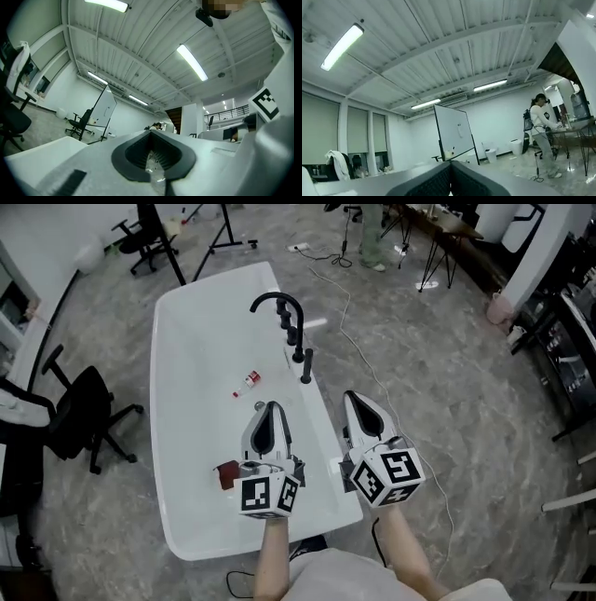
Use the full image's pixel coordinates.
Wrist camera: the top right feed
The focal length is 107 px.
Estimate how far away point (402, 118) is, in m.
5.021
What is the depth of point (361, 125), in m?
2.941
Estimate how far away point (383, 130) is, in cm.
389.1
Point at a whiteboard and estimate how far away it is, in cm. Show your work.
Pixel: (454, 131)
Opposite edges: (450, 108), (459, 155)
Size in pixels = √((459 - 450)² + (155 - 108)²) = 48 px
Real size ≈ 90.0 cm
Distance from the camera = focal length · real size / size in pixels = 107 · 90.0 / 48 = 200.6 cm
